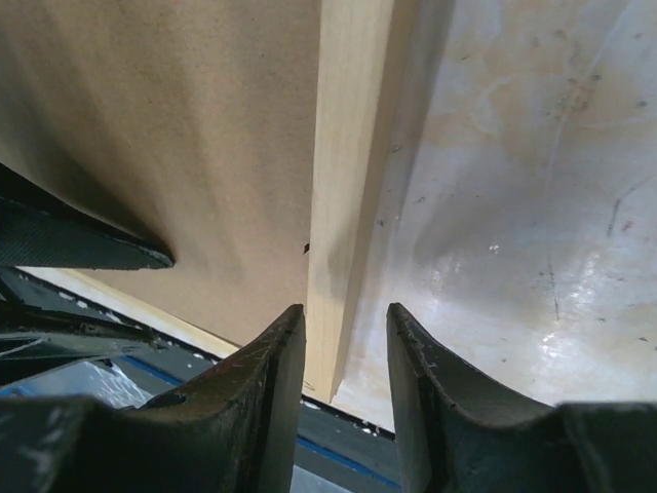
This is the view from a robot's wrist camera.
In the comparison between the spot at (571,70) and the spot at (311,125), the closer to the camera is the spot at (571,70).
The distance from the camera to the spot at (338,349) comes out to 7.2 inches.
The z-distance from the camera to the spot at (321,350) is 7.5 inches.
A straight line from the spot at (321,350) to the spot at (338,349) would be 0.4 inches long.
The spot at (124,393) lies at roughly 18.0 inches from the camera.
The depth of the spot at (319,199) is 5.2 inches.
